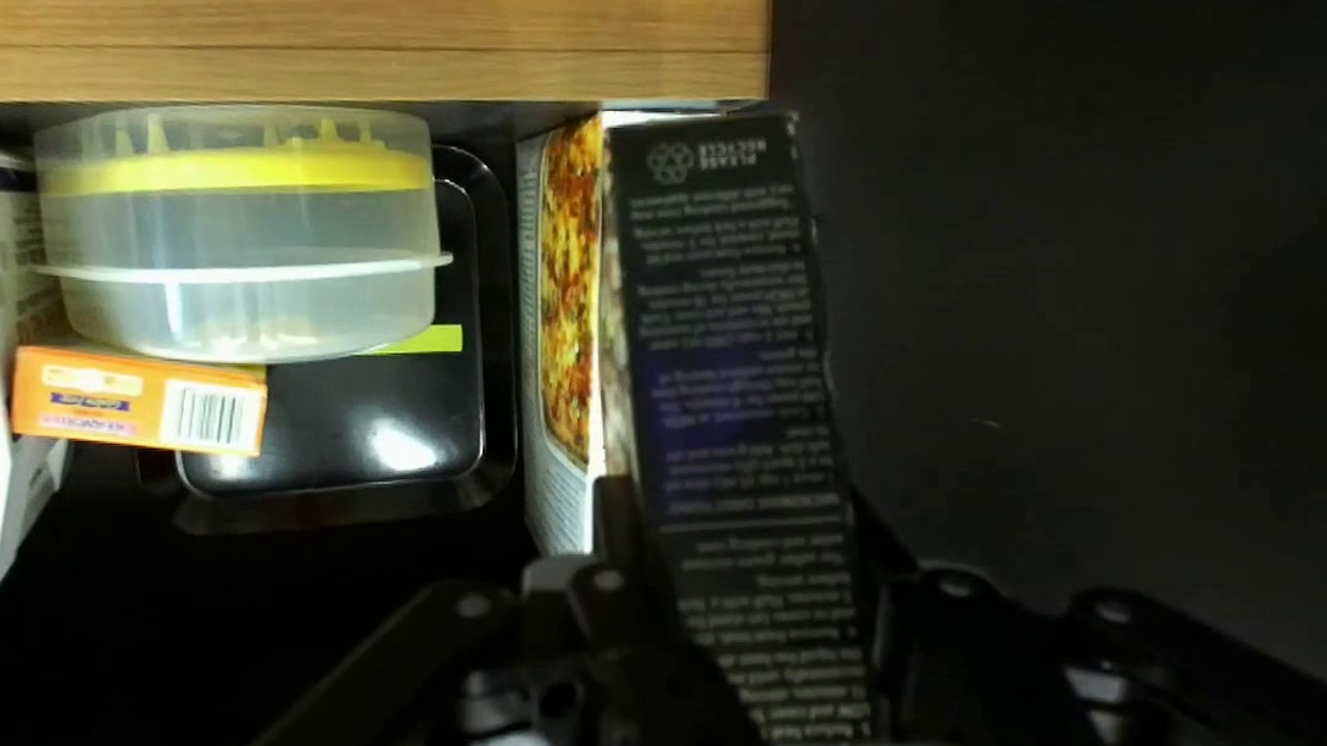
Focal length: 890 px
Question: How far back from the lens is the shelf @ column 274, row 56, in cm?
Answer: 34.3

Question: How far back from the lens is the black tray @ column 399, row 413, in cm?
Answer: 64.4

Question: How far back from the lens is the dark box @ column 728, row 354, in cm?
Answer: 14.3

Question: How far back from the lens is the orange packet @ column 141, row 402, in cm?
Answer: 40.1

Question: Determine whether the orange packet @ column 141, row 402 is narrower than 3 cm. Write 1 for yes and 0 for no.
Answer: 0

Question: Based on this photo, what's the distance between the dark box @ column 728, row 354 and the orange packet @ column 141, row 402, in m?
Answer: 0.337

